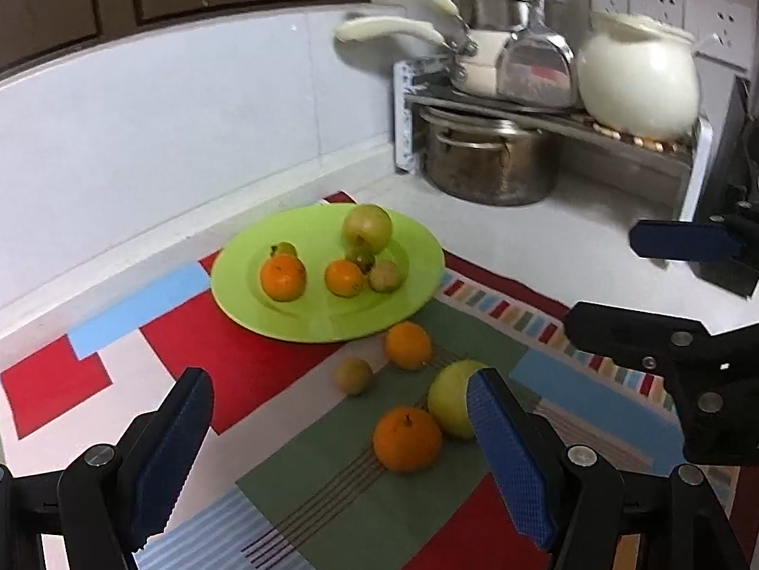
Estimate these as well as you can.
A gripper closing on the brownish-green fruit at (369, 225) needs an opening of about 4.8 cm.
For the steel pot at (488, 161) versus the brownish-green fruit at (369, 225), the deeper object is the steel pot.
